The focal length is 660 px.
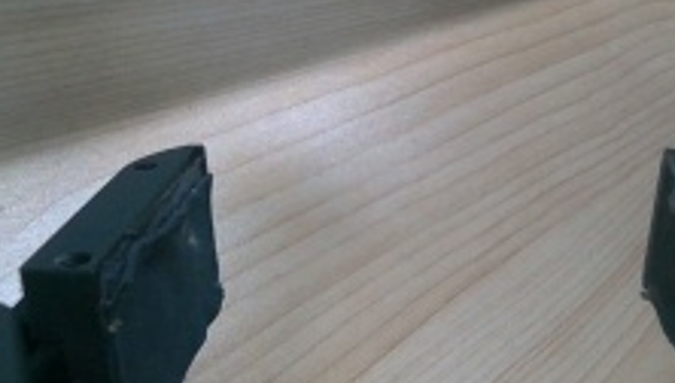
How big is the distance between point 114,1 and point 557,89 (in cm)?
16.8

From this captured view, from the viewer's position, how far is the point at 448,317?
0.627 ft

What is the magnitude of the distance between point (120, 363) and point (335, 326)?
0.339 ft

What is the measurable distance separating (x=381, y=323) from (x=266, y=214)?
4.4 cm

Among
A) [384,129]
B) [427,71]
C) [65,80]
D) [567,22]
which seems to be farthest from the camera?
[567,22]

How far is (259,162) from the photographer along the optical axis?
7.44 inches

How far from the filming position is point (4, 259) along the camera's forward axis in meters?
0.151

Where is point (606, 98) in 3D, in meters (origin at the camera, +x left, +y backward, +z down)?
(-0.116, -0.275, -0.040)

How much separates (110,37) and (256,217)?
64 millimetres

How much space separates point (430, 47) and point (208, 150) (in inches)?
3.91

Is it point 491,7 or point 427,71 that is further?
point 491,7

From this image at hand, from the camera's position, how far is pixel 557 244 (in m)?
0.223

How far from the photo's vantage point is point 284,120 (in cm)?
20.0

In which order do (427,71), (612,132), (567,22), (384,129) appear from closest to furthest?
(384,129), (427,71), (612,132), (567,22)

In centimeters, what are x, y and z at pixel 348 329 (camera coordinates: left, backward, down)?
(-0.3, -17.6, 3.7)

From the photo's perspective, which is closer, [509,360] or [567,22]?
[509,360]

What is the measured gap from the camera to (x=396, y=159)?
0.210 m

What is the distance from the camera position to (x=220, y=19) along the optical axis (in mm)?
206

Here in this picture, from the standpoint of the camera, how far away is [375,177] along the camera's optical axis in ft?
0.668

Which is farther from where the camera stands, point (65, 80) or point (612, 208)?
point (612, 208)

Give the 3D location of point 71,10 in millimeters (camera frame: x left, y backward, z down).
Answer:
(72, -186, -49)

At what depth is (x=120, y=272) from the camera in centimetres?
7.6

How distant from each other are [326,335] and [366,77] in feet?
0.297
